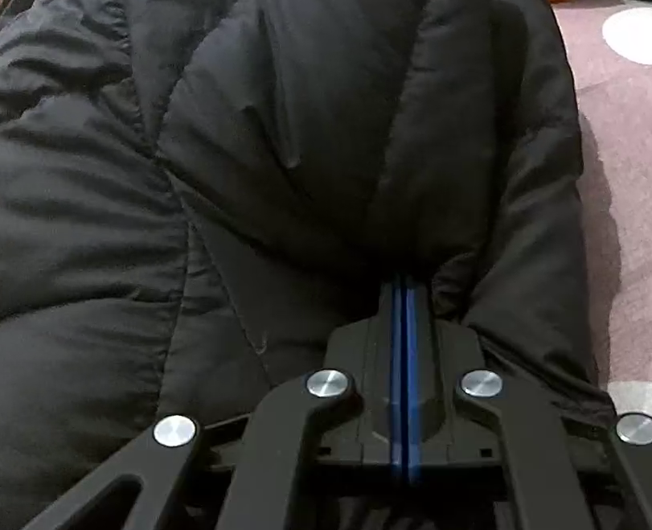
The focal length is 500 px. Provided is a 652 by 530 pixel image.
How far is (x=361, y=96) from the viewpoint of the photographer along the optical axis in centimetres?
9.6

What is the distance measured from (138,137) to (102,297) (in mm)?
38

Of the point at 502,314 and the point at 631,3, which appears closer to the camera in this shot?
the point at 502,314

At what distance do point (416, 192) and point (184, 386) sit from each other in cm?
6.1

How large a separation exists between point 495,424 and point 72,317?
8.0 cm

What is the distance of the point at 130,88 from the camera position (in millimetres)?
111

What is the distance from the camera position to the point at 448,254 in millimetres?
102

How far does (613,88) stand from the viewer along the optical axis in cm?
14.3

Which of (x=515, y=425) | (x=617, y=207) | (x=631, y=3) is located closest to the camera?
(x=515, y=425)

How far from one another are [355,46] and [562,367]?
0.077 m

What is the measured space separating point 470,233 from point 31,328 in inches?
3.70

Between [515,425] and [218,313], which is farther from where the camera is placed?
[218,313]

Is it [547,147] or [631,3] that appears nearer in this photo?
[547,147]

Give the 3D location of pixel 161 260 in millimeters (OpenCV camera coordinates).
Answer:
(-35, 0, 101)

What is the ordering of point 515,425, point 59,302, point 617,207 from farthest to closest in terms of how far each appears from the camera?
point 617,207, point 59,302, point 515,425

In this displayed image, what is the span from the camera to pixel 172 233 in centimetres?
10.3

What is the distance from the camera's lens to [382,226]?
0.102 meters

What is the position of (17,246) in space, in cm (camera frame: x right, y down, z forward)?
(-6.9, 0.0, 9.5)

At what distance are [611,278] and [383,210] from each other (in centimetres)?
5.9

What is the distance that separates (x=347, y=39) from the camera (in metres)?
0.095

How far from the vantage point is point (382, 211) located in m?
0.101

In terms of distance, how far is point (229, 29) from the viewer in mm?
104

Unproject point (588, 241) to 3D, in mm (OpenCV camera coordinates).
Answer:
(67, -4, 114)
